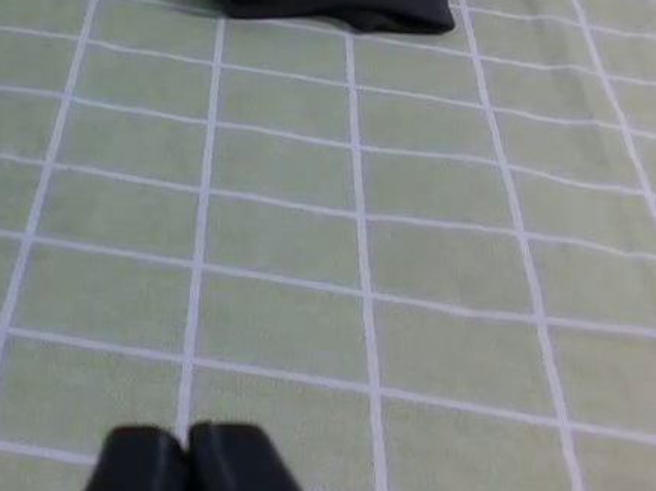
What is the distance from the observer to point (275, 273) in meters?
0.384

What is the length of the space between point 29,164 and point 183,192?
4.7 centimetres

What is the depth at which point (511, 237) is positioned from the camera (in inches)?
16.65

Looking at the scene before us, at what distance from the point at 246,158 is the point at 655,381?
137 millimetres

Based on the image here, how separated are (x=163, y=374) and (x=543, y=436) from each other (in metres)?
0.095

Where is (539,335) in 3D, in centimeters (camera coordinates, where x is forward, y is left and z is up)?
(38.6, -5.7, -2.4)

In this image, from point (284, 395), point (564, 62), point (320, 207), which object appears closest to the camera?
point (284, 395)

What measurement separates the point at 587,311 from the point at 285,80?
0.137 metres

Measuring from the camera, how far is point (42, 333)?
0.345m

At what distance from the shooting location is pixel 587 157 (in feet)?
1.540

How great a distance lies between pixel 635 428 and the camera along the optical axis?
0.363 m

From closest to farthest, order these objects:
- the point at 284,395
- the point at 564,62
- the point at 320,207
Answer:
the point at 284,395 → the point at 320,207 → the point at 564,62

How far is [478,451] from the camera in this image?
34.3cm

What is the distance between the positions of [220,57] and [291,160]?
6.6 centimetres

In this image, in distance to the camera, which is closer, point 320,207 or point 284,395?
point 284,395

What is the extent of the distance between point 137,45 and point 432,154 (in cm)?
11.1

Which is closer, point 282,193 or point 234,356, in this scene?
point 234,356

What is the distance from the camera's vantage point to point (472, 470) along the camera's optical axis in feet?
1.109

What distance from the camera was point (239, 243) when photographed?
39.3 cm

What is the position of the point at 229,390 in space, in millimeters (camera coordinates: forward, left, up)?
(342, 24, -36)

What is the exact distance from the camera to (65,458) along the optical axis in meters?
0.313

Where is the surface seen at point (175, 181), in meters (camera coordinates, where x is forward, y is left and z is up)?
(0.413, 0.046, 0.019)

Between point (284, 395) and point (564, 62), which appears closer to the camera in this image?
point (284, 395)
